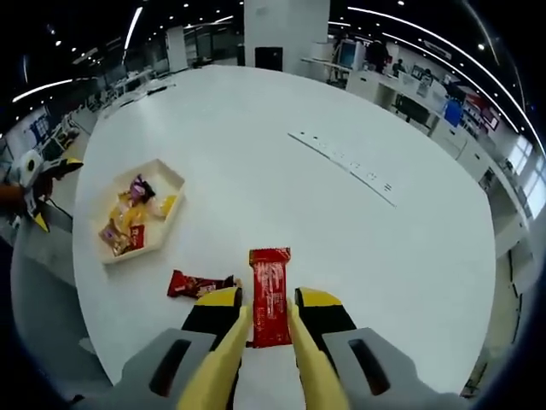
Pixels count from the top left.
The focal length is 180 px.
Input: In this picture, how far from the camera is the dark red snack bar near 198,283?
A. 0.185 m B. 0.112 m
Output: A.
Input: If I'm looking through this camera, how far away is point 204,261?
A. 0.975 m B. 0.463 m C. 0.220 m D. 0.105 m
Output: C.
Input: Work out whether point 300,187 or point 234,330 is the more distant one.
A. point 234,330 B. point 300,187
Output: B.
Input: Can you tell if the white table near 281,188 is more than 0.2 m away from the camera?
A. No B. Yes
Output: B.
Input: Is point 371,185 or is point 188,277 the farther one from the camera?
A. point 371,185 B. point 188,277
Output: A.
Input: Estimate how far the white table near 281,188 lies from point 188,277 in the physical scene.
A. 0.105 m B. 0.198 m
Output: B.
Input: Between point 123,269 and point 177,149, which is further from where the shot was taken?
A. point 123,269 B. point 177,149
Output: B.
